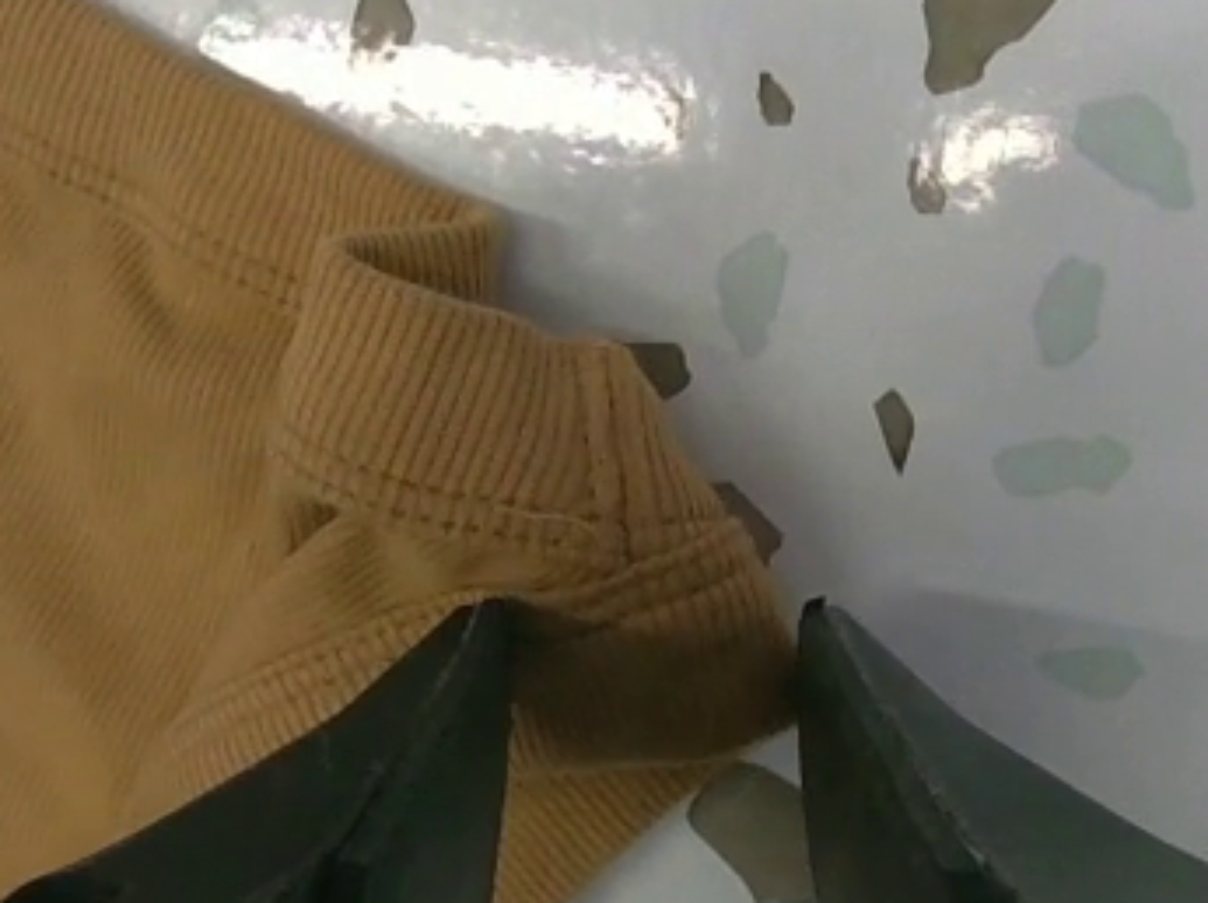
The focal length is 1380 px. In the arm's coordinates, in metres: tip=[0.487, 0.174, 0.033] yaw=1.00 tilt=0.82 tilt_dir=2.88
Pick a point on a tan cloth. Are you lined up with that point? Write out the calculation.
Tan cloth: pixel (15, 418)
Where the gripper would land if lowered vertically: (648, 638)
Error right in the picture: about -0.095 m
Error up in the picture: about 0.021 m
Picture right, in the arm's axes = (cos(yaw), sin(yaw)) = (cos(1.00), sin(1.00)) = (0.540, 0.841)
Picture up, in the arm's axes = (-sin(yaw), cos(yaw)) = (-0.841, 0.540)
Move = error right * picture right + error up * picture up = -0.095 * (0.540, 0.841) + 0.021 * (-0.841, 0.540) = (-0.069, -0.069) m
New position = tip + move = (0.487, 0.174) + (-0.069, -0.069) = (0.418, 0.105) m
Distance to move = sqrt((-0.069)^2 + (-0.069)^2) = 0.098 m
Lined up (within 0.02 m)? 0.098 >= 0.02, so no
